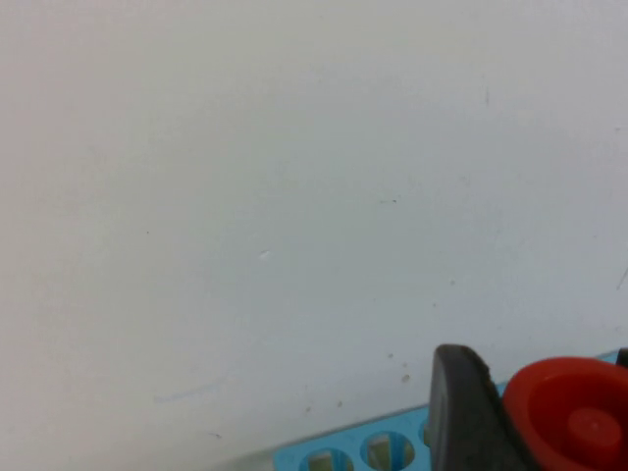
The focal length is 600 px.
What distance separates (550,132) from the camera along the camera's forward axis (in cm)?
32.0

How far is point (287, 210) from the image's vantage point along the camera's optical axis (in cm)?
30.3

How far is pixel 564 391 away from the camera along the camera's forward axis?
0.414 ft

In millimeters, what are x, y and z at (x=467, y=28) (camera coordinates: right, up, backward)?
(71, 101, -284)

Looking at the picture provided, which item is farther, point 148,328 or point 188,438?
point 188,438

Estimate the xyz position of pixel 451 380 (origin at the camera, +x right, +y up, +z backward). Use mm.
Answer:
(22, -23, -98)

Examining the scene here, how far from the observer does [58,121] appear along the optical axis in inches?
10.26

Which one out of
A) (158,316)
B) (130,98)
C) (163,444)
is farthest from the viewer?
(163,444)

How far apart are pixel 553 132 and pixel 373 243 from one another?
112 mm

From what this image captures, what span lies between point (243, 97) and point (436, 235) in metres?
0.13

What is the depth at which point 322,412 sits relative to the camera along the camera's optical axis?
0.37 metres

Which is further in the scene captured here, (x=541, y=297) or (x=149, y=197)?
(x=541, y=297)

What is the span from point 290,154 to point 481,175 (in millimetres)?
106

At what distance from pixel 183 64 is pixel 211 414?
204 millimetres

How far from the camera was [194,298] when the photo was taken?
12.39 inches

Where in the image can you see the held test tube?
[573, 416]

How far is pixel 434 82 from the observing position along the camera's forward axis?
0.29 metres

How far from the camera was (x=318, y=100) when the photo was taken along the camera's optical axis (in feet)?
0.93
